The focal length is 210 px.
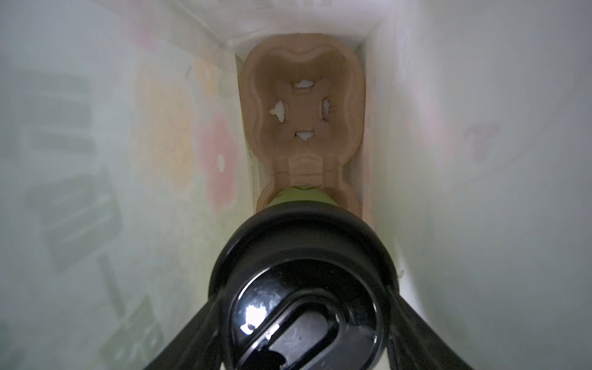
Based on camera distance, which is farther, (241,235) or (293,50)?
(293,50)

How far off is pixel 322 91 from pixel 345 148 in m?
0.064

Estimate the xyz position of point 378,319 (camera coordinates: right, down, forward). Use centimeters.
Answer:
(2.6, 4.5, 7.4)

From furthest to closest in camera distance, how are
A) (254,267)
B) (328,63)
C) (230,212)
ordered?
1. (328,63)
2. (230,212)
3. (254,267)

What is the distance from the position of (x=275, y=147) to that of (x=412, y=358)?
0.177 m

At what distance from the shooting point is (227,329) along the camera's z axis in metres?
0.070

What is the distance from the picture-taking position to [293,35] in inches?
6.57

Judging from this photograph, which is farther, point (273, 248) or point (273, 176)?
point (273, 176)

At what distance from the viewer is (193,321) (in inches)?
2.47

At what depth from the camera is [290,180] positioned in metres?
0.207

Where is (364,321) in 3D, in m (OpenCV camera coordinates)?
(0.021, 0.046, 0.074)

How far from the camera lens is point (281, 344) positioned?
73 mm

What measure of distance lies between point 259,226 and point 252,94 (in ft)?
0.458

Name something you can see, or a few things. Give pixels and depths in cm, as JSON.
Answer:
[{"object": "brown pulp carrier", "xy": [304, 64], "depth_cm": 18.2}]

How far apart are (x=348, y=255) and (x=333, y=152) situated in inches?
5.32

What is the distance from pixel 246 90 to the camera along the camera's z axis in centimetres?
18.2

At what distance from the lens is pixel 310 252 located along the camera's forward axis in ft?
0.231

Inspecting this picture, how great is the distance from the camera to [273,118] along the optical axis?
21.1cm
